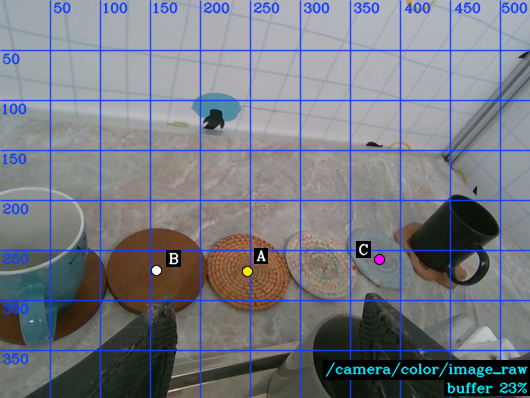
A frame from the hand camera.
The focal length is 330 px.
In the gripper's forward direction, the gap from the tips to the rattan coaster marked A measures 0.251 metres.
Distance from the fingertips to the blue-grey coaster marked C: 0.434 metres.
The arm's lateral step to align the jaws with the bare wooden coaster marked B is 0.124 metres left.
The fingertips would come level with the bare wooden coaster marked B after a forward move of 0.217 metres.
